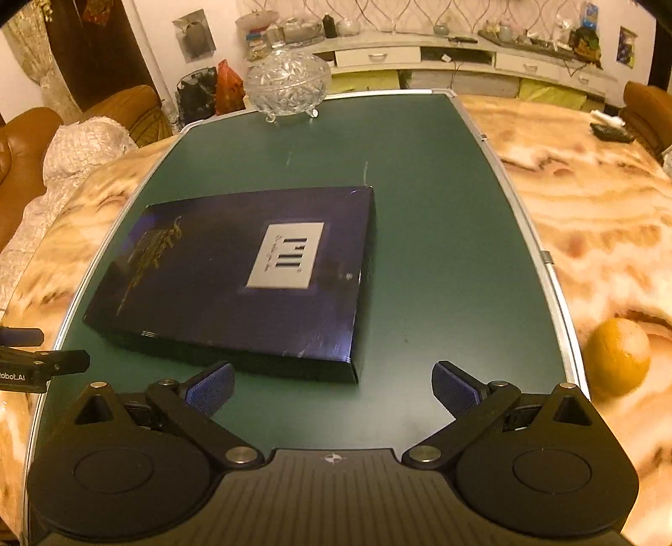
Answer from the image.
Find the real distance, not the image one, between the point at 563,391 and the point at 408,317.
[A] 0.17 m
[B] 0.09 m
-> A
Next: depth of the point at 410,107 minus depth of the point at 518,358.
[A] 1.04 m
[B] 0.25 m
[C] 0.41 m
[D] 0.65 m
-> B
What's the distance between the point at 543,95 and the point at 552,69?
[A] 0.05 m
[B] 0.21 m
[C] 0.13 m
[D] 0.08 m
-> B
